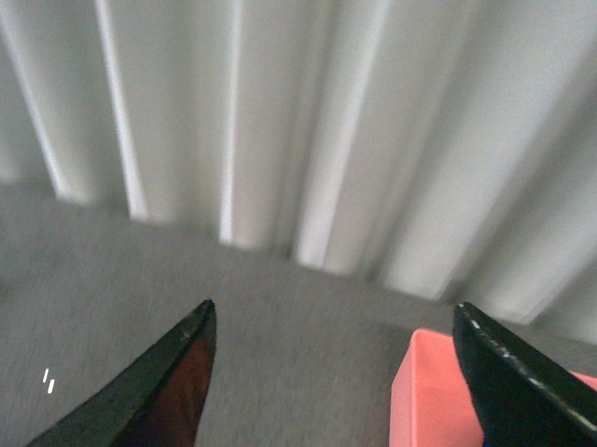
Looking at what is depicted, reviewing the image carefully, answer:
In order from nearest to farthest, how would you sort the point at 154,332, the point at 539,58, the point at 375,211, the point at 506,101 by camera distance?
1. the point at 539,58
2. the point at 506,101
3. the point at 154,332
4. the point at 375,211

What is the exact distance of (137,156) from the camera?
0.58 meters

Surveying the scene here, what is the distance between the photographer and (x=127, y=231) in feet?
1.84

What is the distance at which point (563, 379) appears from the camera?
7.0 cm

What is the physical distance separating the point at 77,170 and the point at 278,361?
47.6cm

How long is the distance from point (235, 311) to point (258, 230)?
0.16 m

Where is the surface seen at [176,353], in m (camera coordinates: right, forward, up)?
(-0.026, 0.078, -0.026)

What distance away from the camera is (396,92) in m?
0.43

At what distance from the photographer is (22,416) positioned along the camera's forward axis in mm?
369

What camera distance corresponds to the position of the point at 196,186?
2.162ft

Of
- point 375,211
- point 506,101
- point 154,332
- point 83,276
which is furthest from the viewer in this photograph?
point 375,211

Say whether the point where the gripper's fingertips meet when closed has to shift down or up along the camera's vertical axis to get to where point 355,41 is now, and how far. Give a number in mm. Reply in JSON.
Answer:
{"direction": "up", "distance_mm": 225}

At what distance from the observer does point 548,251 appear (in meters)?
0.51

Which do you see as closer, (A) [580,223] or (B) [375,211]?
(A) [580,223]

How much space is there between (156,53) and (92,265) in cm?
29.8

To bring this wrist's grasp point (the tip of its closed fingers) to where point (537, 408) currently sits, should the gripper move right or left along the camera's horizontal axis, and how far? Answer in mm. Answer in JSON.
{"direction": "right", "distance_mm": 37}

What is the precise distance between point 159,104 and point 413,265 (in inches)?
17.97

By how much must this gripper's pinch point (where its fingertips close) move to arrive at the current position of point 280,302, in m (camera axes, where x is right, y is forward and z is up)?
(-0.034, 0.419, -0.081)

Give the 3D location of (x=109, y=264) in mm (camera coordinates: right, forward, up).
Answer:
(-263, 514, -52)

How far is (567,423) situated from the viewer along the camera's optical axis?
0.208 feet

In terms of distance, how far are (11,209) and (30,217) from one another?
33 millimetres

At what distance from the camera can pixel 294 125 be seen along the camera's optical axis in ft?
1.72

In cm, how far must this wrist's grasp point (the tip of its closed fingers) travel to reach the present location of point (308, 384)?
37.9

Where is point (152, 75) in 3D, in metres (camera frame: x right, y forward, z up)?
(-0.197, 0.496, 0.205)

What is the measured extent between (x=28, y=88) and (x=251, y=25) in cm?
36.5

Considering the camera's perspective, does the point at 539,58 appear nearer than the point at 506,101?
Yes

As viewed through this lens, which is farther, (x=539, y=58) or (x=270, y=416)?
(x=270, y=416)
